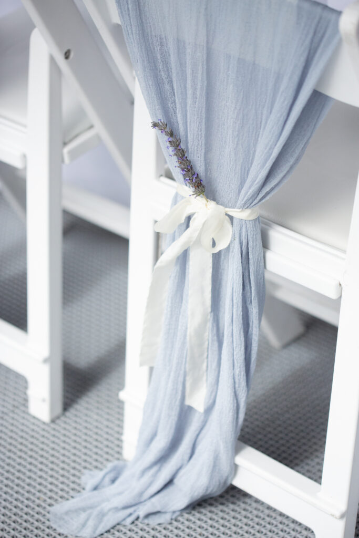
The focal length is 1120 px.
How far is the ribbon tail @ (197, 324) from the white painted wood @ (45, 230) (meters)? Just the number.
0.28
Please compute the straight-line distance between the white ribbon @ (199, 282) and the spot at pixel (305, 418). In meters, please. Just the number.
0.40
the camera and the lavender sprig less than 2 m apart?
Yes.
